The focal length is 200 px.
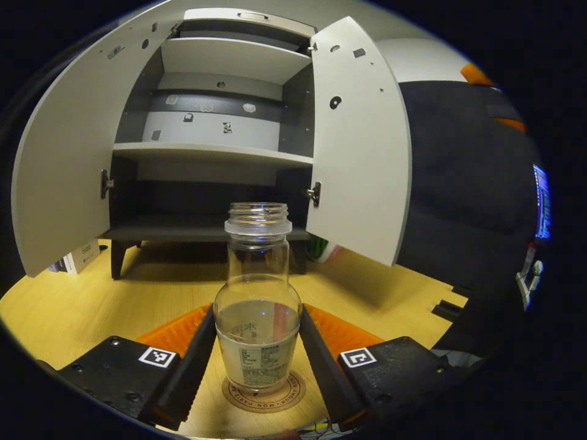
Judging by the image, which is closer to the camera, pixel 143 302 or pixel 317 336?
pixel 317 336

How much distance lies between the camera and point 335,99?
35.7 centimetres

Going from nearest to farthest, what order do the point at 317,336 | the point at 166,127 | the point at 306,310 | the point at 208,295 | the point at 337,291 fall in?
the point at 317,336 → the point at 306,310 → the point at 208,295 → the point at 337,291 → the point at 166,127

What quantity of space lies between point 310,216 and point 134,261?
477 mm

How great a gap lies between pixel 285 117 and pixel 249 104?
0.150 m

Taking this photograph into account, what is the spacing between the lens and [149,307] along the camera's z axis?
234mm

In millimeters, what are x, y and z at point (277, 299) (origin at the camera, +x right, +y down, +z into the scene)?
(-8, 53, 105)

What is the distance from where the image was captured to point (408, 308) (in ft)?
1.130

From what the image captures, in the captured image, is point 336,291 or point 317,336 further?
point 336,291

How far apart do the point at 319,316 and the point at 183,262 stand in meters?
0.446

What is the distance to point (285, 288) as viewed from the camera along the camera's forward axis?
113 mm

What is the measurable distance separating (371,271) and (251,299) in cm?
54.0

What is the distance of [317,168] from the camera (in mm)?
440

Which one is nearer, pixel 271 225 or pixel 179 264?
pixel 271 225

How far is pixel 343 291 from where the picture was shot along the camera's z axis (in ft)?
1.378

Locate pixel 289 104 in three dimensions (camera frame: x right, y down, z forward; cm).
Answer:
(0.6, -46.4, 58.5)

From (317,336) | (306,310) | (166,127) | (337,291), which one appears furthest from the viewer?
(166,127)

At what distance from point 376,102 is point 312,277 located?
0.469m

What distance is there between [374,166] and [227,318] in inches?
12.15

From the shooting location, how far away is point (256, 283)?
102mm

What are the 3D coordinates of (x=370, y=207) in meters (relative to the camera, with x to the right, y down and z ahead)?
(0.127, -0.023, 0.303)

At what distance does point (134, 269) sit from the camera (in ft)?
1.112

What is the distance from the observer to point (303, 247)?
50.9 cm
